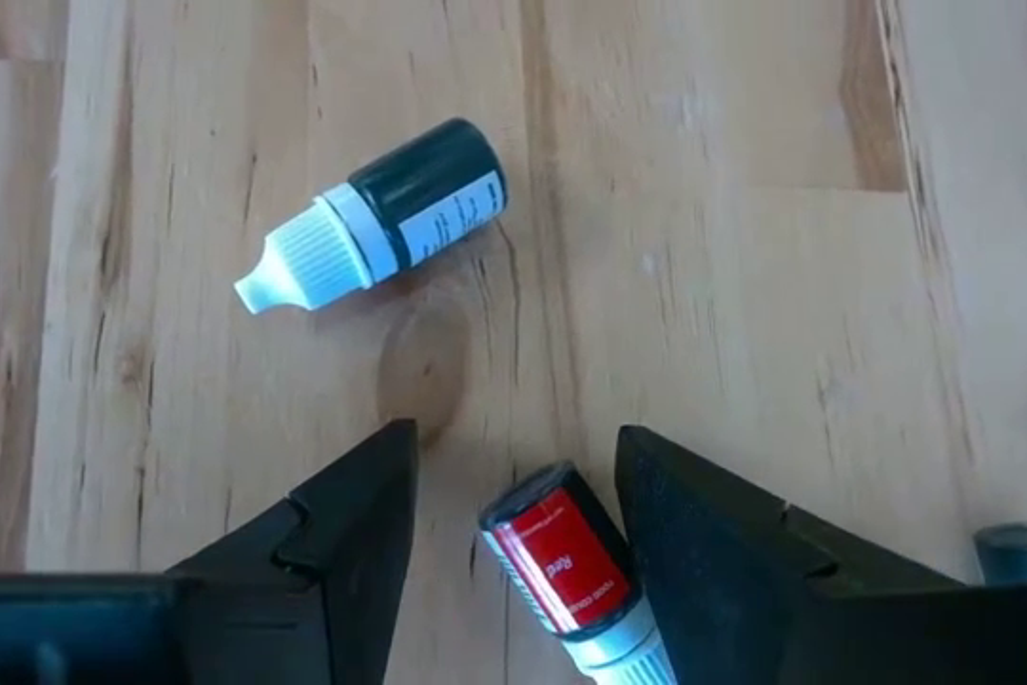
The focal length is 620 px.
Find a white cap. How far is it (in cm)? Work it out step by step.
Pixel: (309, 269)
Edges: (239, 294), (351, 238)
Span in pixels = √((351 - 239)² + (294 - 238)²) = 125 px
Physical span ≈ 2.1 cm
Depth = focal length · physical span / span in pixels = 620 · 2.1 / 125 = 10.4 cm
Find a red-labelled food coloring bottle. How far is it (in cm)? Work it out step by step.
Pixel: (550, 533)
Edges: (539, 619), (631, 559)
Span in pixels = √((631 - 539)² + (619 - 559)²) = 110 px
Physical span ≈ 1.8 cm
Depth = focal length · physical span / span in pixels = 620 · 1.8 / 110 = 10.1 cm
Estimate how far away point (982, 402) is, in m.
0.131
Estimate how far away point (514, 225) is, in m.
0.122
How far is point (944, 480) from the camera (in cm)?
12.6
